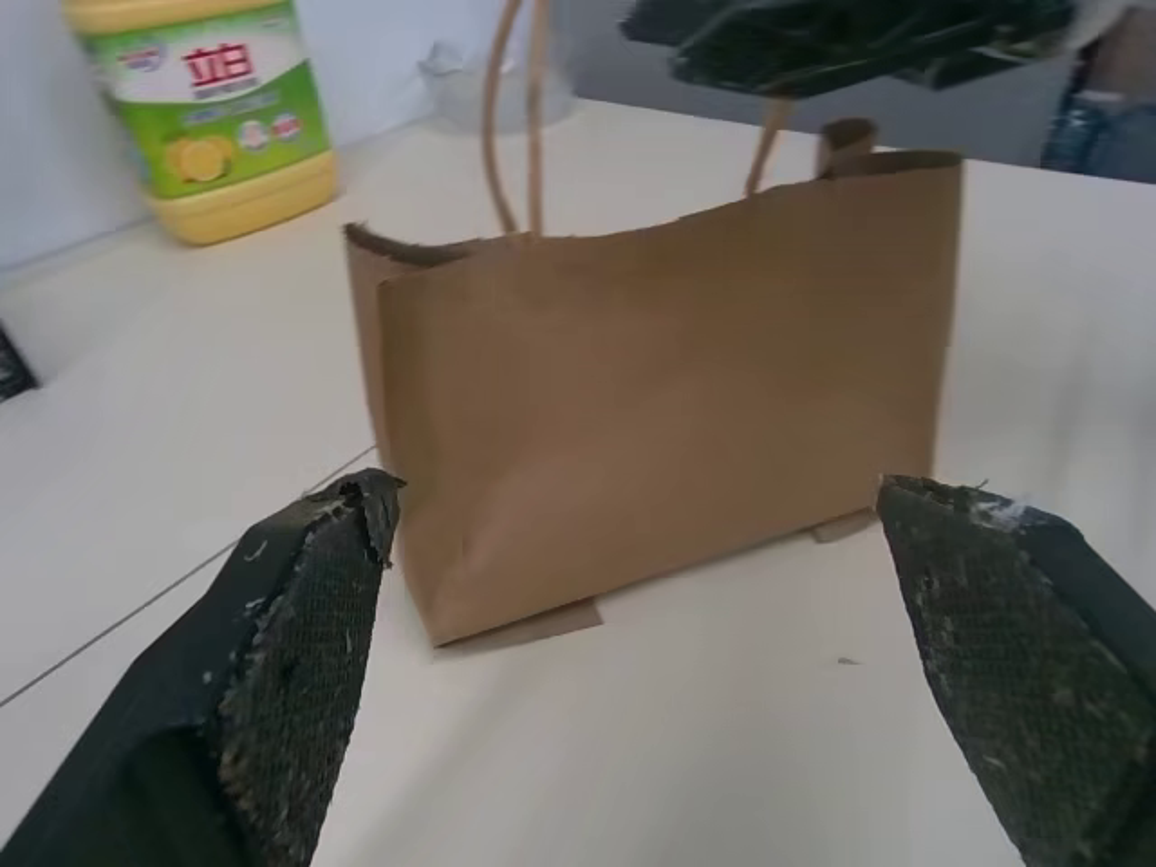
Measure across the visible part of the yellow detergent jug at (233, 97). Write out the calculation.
Physical size ≈ 13.5 cm
Edges: (124, 125), (313, 77)
Size in pixels = √((313 - 124)² + (125 - 77)²) = 195 px
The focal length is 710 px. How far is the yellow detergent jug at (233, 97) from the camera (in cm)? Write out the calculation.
Depth = focal length · physical size / size in pixels = 710 · 13.5 / 195 = 49.2 cm
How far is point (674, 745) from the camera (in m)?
0.21
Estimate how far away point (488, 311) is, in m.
0.20
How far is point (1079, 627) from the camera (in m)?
0.06
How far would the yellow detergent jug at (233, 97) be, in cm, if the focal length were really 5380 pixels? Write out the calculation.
Depth = focal length · physical size / size in pixels = 5380 · 13.5 / 195 = 372.5 cm
